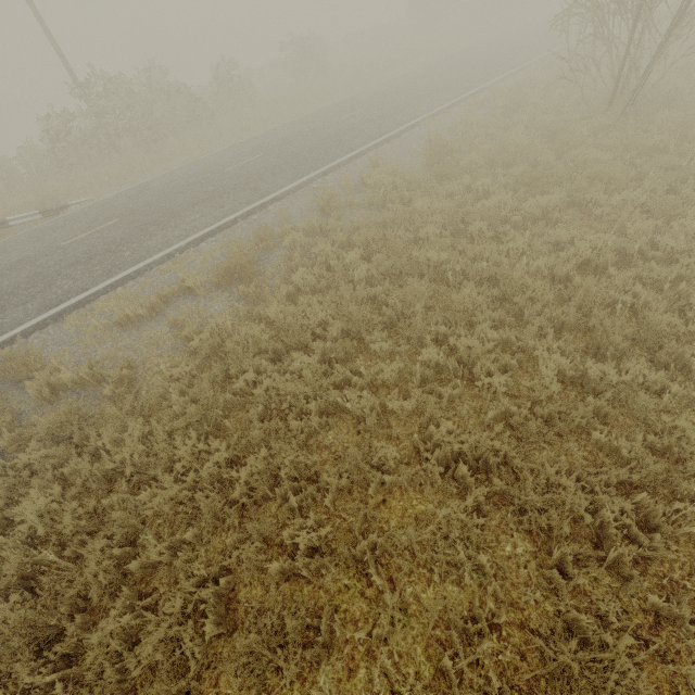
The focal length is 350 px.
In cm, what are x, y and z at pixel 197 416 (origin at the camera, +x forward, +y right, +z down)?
(475, -206, 94)

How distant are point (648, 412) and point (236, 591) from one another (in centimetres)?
516

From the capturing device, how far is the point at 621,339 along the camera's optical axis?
4.41 m

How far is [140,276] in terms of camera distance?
8.64 m

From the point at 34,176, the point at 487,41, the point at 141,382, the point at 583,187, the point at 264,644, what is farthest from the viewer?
the point at 487,41

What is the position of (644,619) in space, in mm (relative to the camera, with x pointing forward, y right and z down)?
(3002, 2566, 2350)

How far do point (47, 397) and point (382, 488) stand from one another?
5.95 m

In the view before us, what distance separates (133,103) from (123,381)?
706 inches

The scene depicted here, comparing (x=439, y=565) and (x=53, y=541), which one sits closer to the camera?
(x=439, y=565)

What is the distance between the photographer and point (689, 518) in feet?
10.3

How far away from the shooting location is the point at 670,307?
499cm

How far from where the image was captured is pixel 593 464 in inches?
156

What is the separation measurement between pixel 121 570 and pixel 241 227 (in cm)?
831

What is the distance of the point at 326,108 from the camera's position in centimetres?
1797

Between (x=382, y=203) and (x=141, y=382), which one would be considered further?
(x=382, y=203)

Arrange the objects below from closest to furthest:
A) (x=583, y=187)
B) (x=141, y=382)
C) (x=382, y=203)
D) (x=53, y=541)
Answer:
(x=53, y=541) < (x=141, y=382) < (x=583, y=187) < (x=382, y=203)

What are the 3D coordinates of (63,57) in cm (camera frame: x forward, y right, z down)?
(1565, -1279, -1308)

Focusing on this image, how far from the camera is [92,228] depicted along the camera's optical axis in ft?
35.8

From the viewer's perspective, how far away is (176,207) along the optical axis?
36.0 feet

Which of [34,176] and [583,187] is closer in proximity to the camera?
[583,187]

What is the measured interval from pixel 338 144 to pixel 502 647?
46.9 feet
